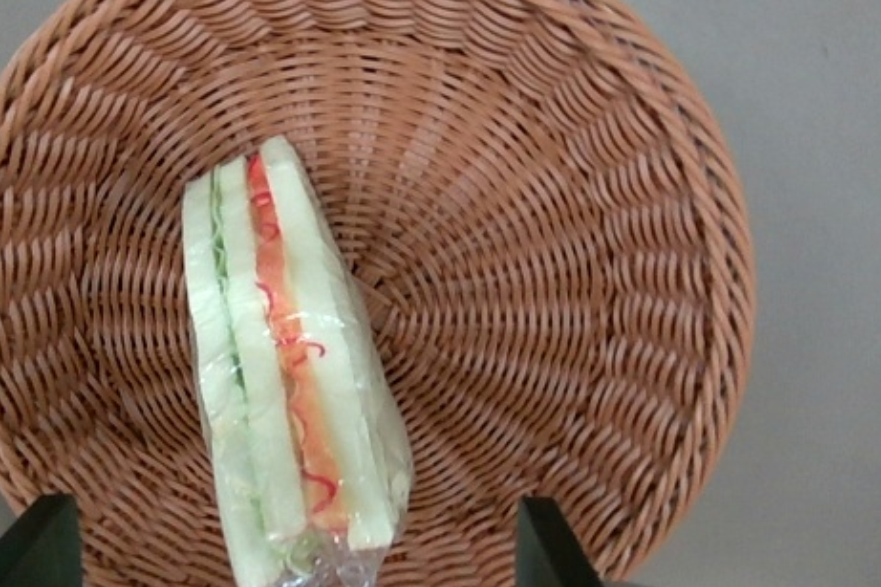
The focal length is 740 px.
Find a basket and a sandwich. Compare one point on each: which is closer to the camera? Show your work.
Basket: at (507, 320), depth ~ 30.4 cm
Sandwich: at (287, 377), depth ~ 22.8 cm
Depths: 22.8 < 30.4
Answer: sandwich
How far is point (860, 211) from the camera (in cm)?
30.6
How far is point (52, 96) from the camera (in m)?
0.254
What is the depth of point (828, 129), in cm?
29.8
